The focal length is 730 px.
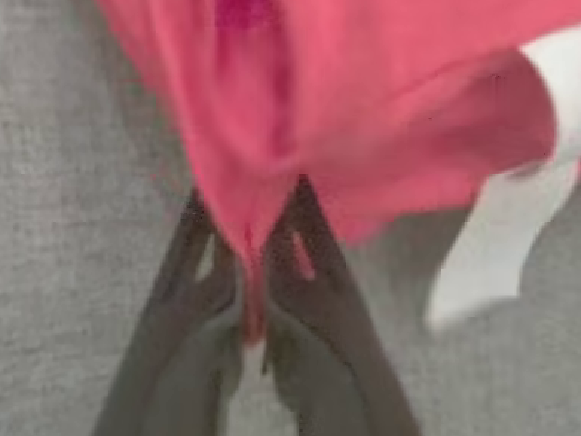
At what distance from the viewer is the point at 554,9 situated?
0.111m

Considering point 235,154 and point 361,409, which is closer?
point 361,409

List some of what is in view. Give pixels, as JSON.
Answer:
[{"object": "red cloth", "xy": [251, 3]}]

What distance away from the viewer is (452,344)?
15.0 cm

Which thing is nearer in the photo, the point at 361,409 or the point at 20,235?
the point at 361,409

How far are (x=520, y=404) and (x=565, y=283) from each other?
27 mm

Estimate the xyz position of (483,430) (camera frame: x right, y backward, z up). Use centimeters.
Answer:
(3.9, -15.5, -4.2)

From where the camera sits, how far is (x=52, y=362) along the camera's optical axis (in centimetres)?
11.6

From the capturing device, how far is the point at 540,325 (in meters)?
0.160

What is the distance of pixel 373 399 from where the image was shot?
0.234ft

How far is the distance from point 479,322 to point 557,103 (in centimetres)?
5.9

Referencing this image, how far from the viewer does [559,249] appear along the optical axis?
0.160 m

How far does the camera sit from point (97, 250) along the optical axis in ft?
0.387

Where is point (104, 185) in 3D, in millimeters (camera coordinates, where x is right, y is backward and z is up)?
(-30, -118, 5)

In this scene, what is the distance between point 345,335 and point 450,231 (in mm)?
74

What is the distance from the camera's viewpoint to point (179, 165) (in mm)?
123

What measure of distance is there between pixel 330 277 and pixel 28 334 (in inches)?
2.16
